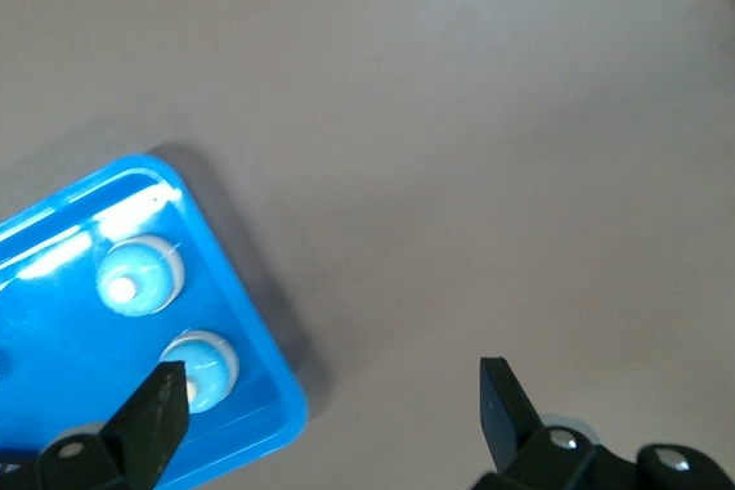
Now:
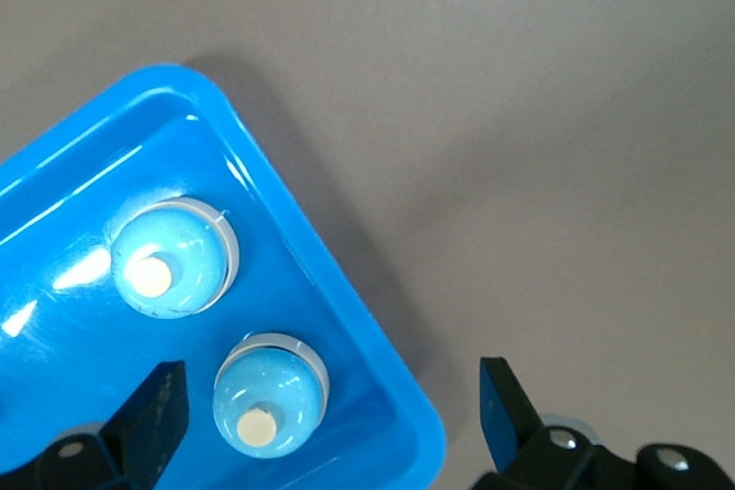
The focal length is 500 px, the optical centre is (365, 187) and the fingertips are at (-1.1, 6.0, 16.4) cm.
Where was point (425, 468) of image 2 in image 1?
[287, 434]
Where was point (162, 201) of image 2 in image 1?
[133, 237]
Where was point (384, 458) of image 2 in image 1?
[266, 423]
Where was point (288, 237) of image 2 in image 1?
[215, 273]
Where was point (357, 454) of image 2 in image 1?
[251, 419]
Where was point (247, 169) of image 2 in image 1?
[191, 226]
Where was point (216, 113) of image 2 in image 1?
[173, 187]
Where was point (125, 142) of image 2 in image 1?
[108, 198]
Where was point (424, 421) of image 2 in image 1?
[294, 401]
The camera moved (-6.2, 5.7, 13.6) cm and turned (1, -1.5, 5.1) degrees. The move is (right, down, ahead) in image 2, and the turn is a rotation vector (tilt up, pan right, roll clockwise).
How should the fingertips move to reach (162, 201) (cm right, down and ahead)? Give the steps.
Match in image 1: (133, 237)
Lens distortion: small
Without the rotation = (133, 237) rotated by (-1, 1.5, -5.1) degrees = (154, 265)
Parallax in y = 265 − 201 = 64 px
Pixels from centre = 265 − 187 = 78 px
Depth = (focal length × move down − pixels from centre × move ahead) ÷ parallax = (500 × 5.7 − 78 × 13.6) ÷ 64 = (2850 − 1060.8) ÷ 64 = 1789.2 ÷ 64 = 28.0 cm
Right of the camera = (x − centre x) × depth ÷ focal length = (162 − 365) × 28.0 ÷ 500 = -11.4 cm
Down from the camera = (y − centre y) × depth ÷ focal length = (201 − 187) × 28.0 ÷ 500 = 0.8 cm
From the fingertips = (right, down, depth) − fingertips = (-11.4, 0.8, 28.0) − (-1.1, 6.0, 16.4) = (-10.3, -5.2, 11.6) cm
Between the fingers? no
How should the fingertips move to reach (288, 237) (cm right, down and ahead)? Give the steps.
Match in image 1: (215, 273)
Lens distortion: small
Without the rotation = (215, 273) rotated by (-1, 1.5, -5.1) degrees = (237, 294)
Parallax in y = 294 − 237 = 57 px
Pixels from centre = 294 − 187 = 107 px
Depth = (focal length × move down − pixels from centre × move ahead) ÷ parallax = (500 × 5.7 − 107 × 13.6) ÷ 57 = (2850 − 1455.2) ÷ 57 = 1394.8 ÷ 57 = 24.5 cm
Right of the camera = (x − centre x) × depth ÷ focal length = (288 − 365) × 24.5 ÷ 500 = -3.8 cm
Down from the camera = (y − centre y) × depth ÷ focal length = (237 − 187) × 24.5 ÷ 500 = 2.5 cm
From the fingertips = (right, down, depth) − fingertips = (-3.8, 2.5, 24.5) − (-1.1, 6.0, 16.4) = (-2.7, -3.5, 8.1) cm
Between the fingers? no
